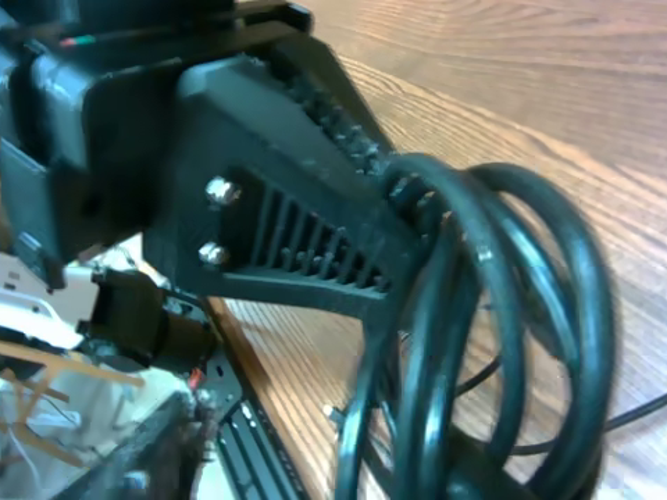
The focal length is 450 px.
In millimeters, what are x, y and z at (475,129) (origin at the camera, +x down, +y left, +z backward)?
(-118, -139, -450)

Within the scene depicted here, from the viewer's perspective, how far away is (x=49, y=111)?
8.1 centimetres

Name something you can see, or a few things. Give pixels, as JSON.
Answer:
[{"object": "cables", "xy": [478, 278]}]

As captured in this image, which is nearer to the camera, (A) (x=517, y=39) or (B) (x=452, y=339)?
(B) (x=452, y=339)

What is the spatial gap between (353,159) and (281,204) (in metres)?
0.021

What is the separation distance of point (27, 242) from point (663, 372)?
1.127 ft

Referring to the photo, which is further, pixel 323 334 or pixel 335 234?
pixel 323 334

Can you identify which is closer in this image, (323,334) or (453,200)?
(453,200)

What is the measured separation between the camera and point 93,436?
6.398ft

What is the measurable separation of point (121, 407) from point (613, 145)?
2.096 metres

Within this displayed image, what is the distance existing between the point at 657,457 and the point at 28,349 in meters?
2.077

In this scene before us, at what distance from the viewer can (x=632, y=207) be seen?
0.339m

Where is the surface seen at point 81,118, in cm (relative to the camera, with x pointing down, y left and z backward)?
(-2.4, 4.6, -7.8)

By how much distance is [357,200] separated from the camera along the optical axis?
0.327ft

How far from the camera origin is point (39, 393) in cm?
183.1

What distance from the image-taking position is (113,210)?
10.7 cm

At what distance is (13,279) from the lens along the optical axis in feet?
1.186

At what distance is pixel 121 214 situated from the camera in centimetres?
11.0
